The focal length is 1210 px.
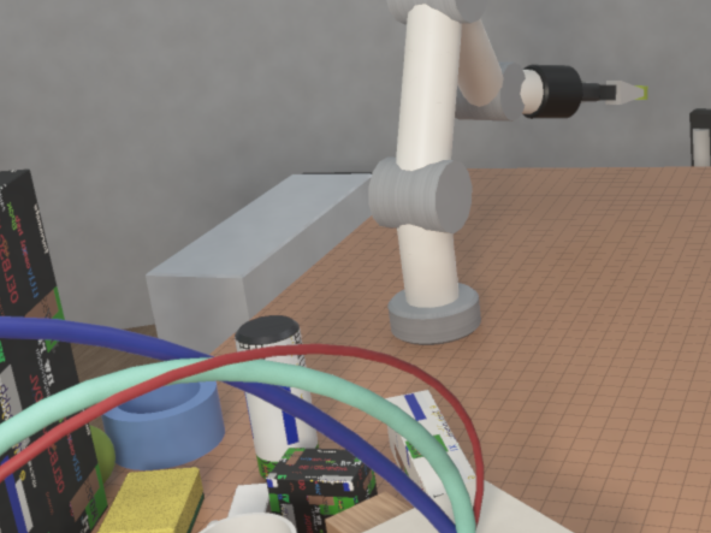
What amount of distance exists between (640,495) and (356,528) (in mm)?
233

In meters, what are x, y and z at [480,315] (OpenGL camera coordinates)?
(0.132, -0.052, -1.263)

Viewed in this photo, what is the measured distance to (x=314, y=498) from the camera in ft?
2.967

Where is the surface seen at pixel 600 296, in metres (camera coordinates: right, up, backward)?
(0.265, -0.033, -1.293)

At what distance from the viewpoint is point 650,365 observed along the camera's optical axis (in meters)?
1.123

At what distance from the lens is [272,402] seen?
664 mm

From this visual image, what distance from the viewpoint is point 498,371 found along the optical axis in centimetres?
115.5

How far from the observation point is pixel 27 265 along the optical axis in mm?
900

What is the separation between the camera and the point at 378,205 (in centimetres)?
121.2

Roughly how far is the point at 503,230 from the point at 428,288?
0.338 m

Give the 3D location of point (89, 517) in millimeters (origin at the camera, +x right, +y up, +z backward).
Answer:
(-212, -201, -977)

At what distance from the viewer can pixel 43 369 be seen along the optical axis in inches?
36.07

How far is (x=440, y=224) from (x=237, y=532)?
46.0 centimetres

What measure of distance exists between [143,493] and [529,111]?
80.0cm

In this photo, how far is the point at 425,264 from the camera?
4.000ft

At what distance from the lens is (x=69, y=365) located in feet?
3.143

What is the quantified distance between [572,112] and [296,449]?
786 mm
